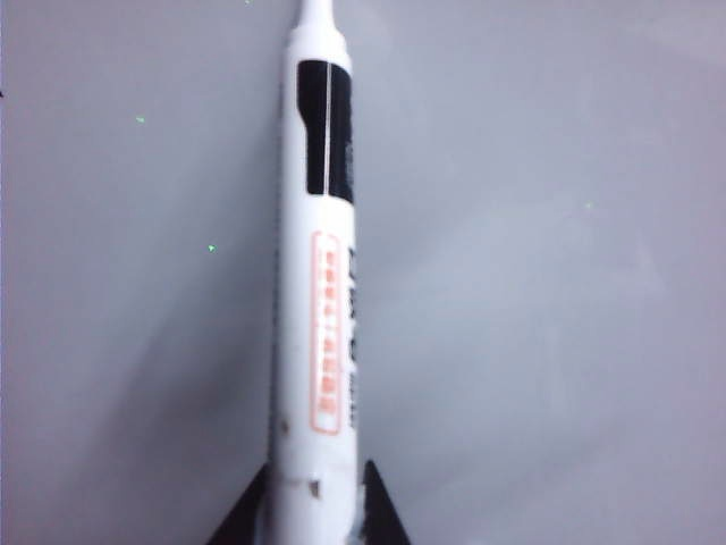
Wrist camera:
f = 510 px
- What's the distance to the point at (160, 514) from the camera position in metres? Reply in plain English.
- I'd estimate 0.207 metres.
- What distance separates the point at (77, 480) from the camera in metres? Reply in plain English.
- Roughly 0.206 metres.
- What's the depth to the point at (84, 486) in metres? Reply in plain English.
- It's 0.206 metres away.
- Less than 0.1 metres between the lens and the point at (172, 491)? Return a boolean.
- false
- Tell me the distance from the viewpoint to the point at (174, 390). (in metres) Reply in plain English.
- Roughly 0.207 metres from the viewpoint.
- i need the depth for the point at (68, 470)
(in metres) Reply in plain English.
- It's roughly 0.206 metres from the lens.
- From the camera, how far is the point at (136, 479) in metres? Reply in plain English.
- Roughly 0.207 metres.
- How far do you reckon the point at (172, 491) is from the point at (174, 390) in metres? Reply in plain English.
- The distance is about 0.040 metres.
